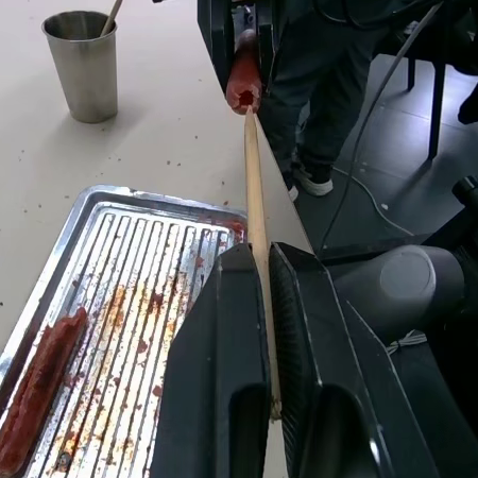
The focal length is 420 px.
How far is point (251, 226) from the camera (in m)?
0.106
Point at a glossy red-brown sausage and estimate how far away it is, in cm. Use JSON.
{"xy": [34, 397], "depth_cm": 22.0}
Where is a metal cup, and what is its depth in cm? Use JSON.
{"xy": [84, 55], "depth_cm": 35.8}
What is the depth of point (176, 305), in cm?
27.4
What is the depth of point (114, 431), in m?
0.221
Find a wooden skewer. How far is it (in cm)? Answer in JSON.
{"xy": [254, 180], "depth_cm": 12.6}
